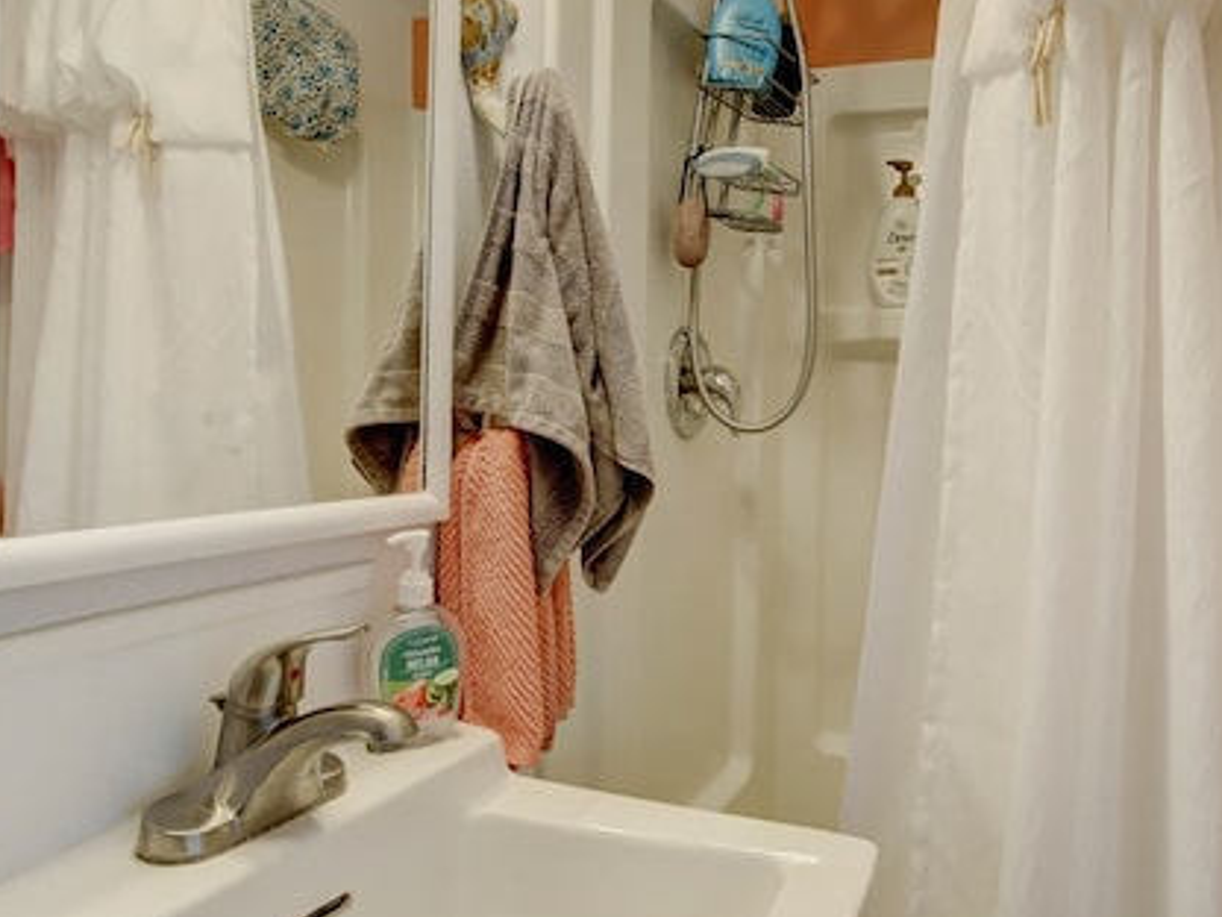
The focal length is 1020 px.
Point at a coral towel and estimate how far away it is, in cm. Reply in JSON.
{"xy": [503, 601], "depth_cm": 87.6}
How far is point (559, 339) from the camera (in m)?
0.901
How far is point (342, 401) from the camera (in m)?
0.854
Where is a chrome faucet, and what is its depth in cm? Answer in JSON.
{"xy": [265, 756], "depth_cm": 63.7}
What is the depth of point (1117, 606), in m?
0.830
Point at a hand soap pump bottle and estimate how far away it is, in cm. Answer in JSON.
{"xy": [418, 648], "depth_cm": 80.0}
